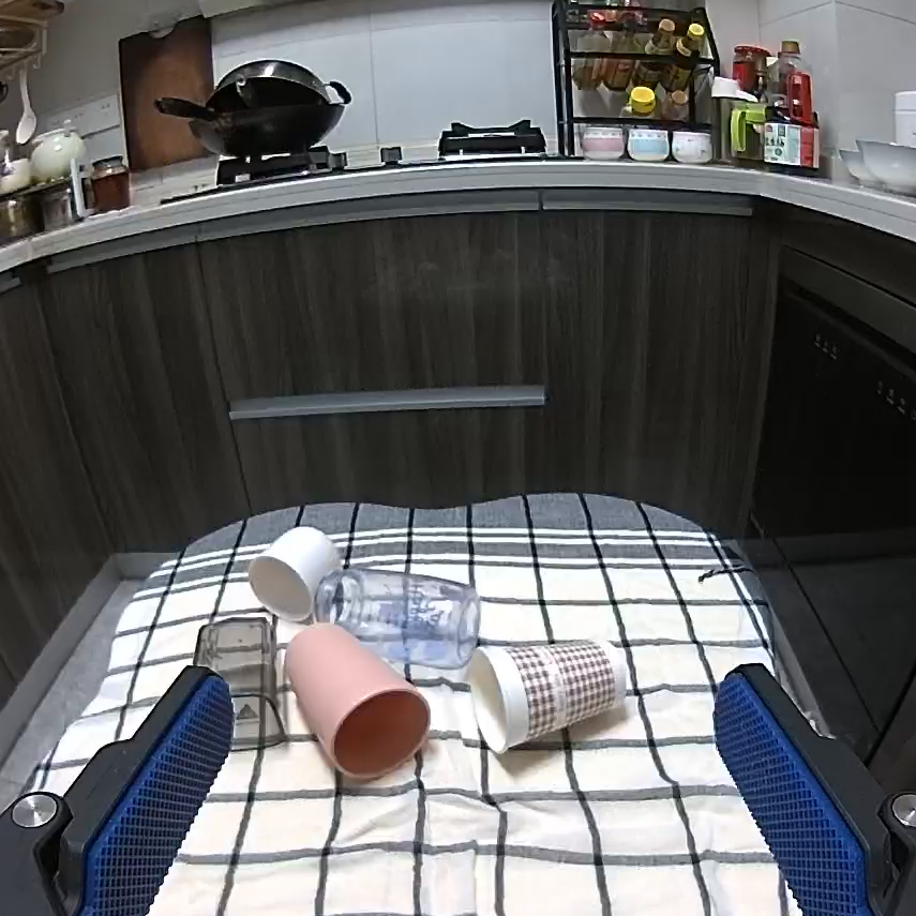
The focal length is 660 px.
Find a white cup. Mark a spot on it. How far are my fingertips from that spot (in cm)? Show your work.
Where the fingertips would meet: pixel (477, 674), depth ≈ 12.9 cm
White cup: pixel (287, 570), depth ≈ 54.2 cm
Ahead = object depth − fingertip depth = 54.2 − 12.9 = 41.3 cm
Right of the fingertips ≈ -15.7 cm
Down from the fingertips ≈ 3.0 cm
Total distance = √(ahead² + right² + down²) = √(41.3² + (-15.7)² + 3.0²) = 44.3 cm
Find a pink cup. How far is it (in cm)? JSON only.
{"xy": [376, 735], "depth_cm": 43.6}
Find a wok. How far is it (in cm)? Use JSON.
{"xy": [269, 106], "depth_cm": 107.0}
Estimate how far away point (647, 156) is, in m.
1.194
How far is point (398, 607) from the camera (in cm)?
52.2
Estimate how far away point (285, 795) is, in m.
0.405
